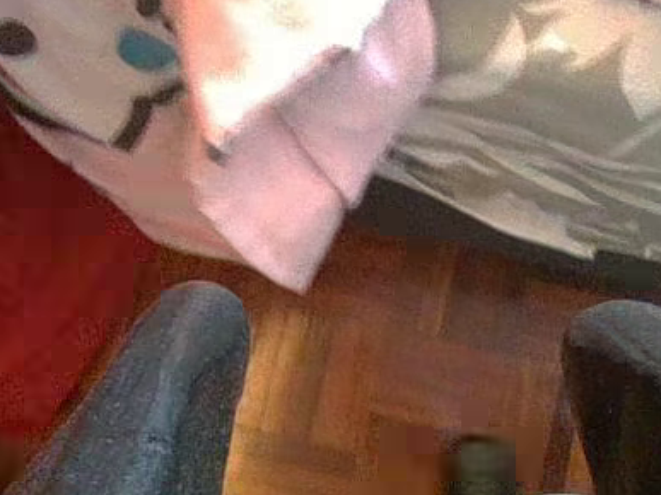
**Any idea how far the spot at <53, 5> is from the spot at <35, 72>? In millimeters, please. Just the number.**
40

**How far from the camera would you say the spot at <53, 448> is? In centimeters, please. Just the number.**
6.5

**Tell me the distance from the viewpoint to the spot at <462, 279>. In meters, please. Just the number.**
0.764

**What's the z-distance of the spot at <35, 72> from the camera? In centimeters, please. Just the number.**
28.9

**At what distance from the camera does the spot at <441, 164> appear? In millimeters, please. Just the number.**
382

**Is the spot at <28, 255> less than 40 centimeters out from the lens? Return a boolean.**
false

